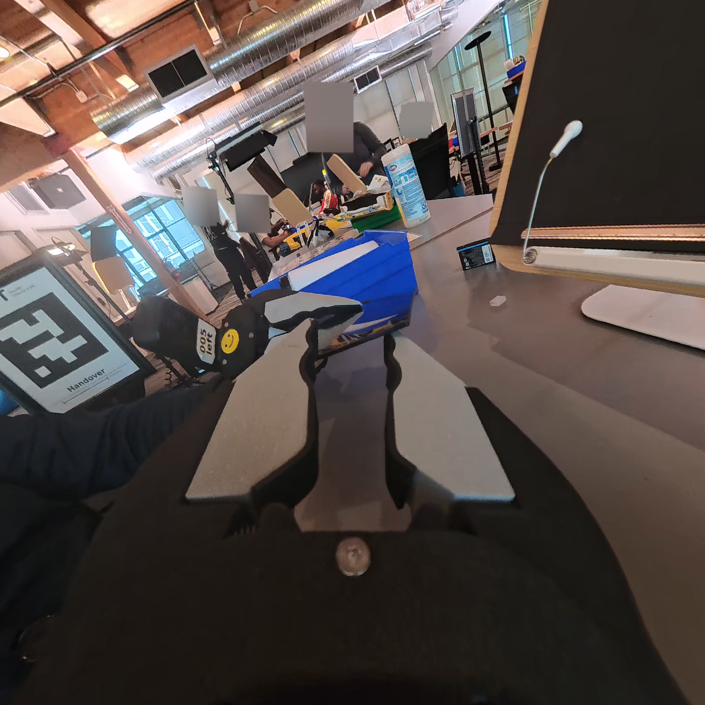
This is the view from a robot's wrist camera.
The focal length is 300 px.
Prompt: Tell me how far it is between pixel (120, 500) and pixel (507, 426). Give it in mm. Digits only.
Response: 92

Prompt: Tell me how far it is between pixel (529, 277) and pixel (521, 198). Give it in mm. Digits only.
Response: 164

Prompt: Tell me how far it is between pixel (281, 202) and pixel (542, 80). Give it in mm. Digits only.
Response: 1905

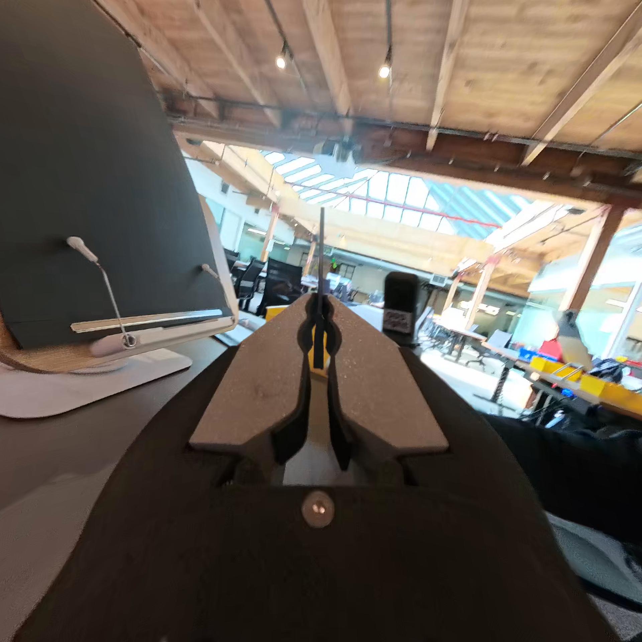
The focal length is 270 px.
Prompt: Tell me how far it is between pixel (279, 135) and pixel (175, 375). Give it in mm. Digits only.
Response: 5268

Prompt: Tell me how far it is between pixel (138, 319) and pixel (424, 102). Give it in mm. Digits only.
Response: 4483

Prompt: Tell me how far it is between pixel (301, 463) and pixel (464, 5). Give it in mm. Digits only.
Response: 3312

